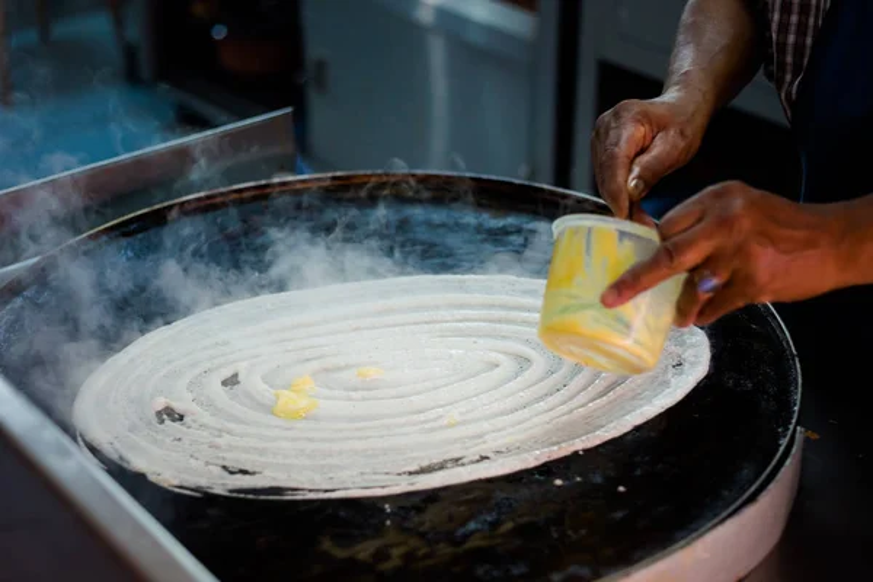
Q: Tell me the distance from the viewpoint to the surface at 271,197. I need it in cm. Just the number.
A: 127.1
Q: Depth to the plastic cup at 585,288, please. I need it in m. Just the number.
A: 0.888
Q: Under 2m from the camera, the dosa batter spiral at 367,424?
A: Yes.
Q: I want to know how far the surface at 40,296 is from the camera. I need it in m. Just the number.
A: 1.110
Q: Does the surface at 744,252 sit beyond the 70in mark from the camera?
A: No.
